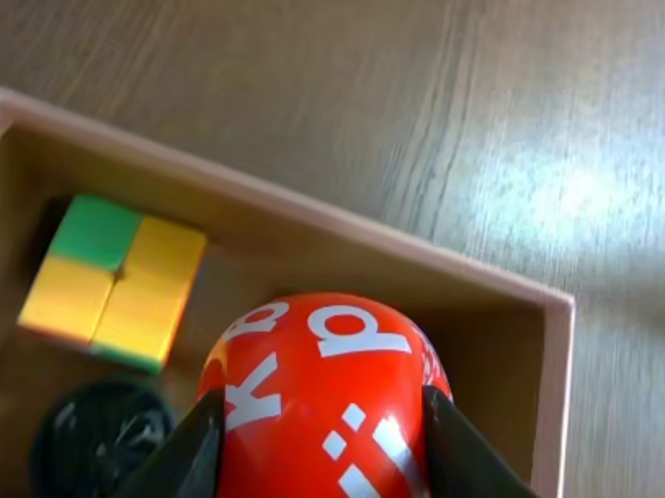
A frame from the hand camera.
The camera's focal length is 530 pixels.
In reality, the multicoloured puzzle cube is 0.050 meters wide.
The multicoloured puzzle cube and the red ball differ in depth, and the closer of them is the red ball.
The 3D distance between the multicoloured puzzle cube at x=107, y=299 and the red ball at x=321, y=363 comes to 0.128 meters.
